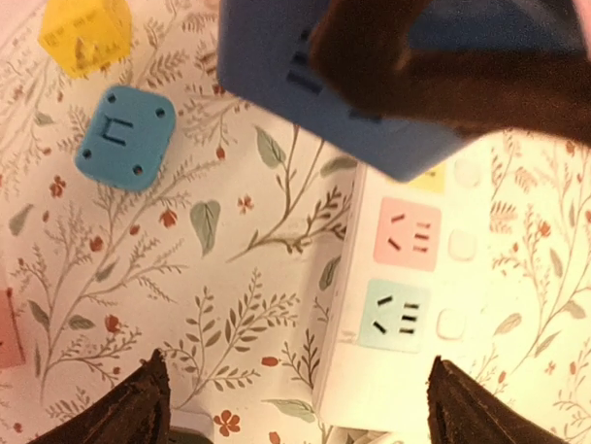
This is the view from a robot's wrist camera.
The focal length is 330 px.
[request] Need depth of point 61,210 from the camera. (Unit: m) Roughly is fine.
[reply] 0.20 meters
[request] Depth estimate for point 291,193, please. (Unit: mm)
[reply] 197 millimeters
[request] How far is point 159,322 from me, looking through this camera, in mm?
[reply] 182 millimeters
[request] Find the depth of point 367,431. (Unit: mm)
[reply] 166 millimeters
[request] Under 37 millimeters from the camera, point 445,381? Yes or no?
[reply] no
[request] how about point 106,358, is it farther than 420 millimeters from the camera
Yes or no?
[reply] no
